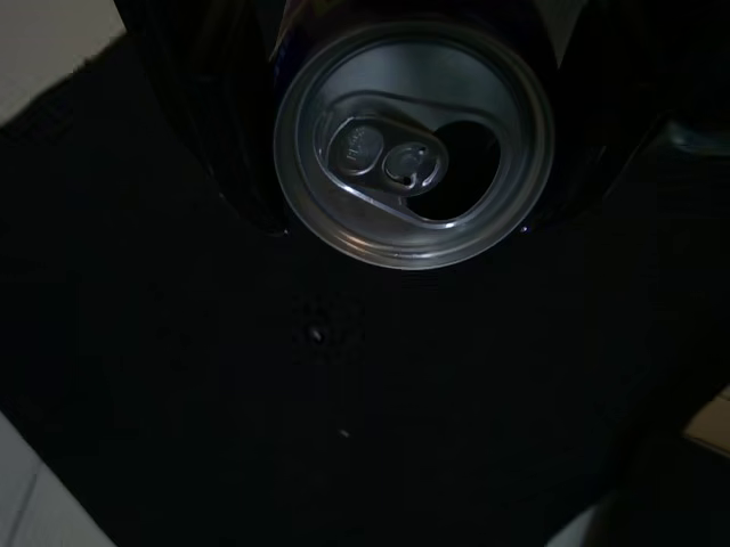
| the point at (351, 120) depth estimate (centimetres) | 8 |
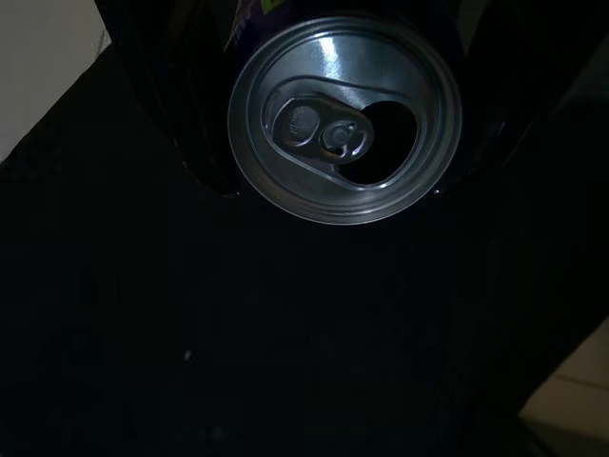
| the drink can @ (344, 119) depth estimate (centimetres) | 8 |
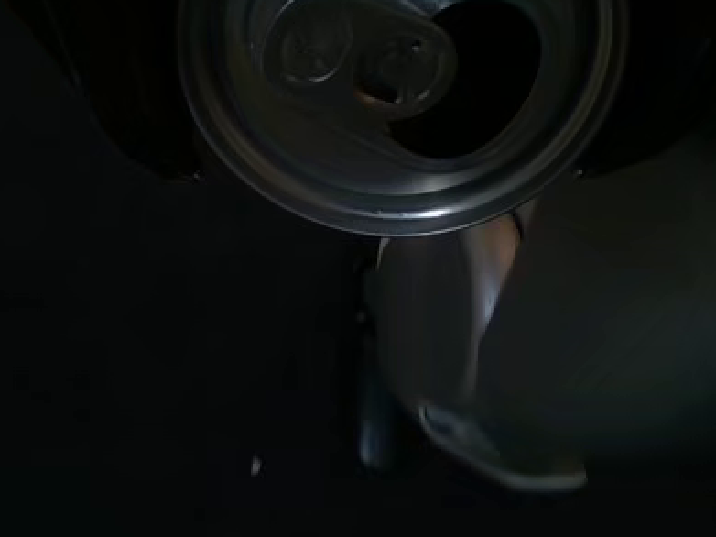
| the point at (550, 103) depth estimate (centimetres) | 9 |
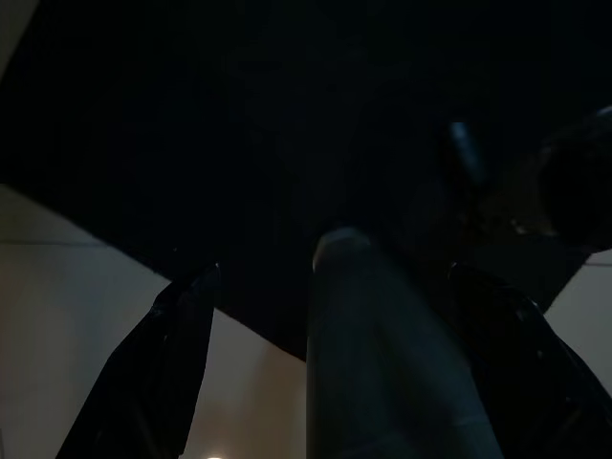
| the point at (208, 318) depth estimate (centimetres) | 10 |
